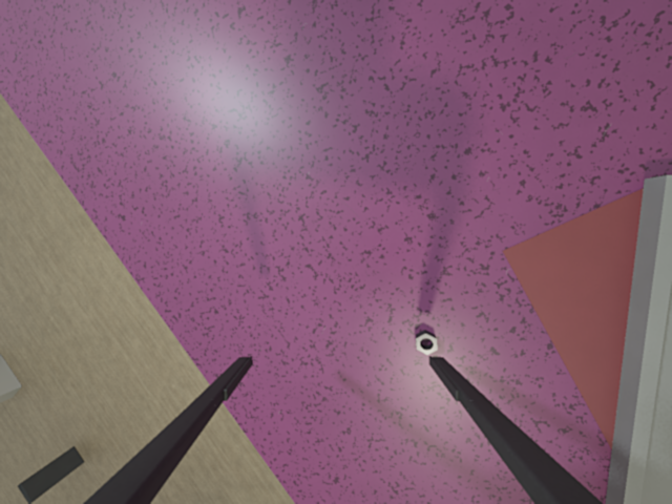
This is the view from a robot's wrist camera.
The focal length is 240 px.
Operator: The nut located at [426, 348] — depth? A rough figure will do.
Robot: 164 millimetres
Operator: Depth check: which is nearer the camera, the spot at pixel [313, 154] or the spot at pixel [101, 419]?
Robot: The spot at pixel [313, 154]
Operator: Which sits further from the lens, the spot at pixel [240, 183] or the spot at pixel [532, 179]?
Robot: The spot at pixel [240, 183]
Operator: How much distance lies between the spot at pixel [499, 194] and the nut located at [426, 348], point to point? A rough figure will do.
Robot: 107 millimetres
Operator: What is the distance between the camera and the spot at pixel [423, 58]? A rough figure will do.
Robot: 146 millimetres
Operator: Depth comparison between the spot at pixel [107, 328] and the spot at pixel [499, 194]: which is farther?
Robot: The spot at pixel [107, 328]
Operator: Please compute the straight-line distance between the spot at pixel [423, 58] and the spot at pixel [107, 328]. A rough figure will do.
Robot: 2147 millimetres
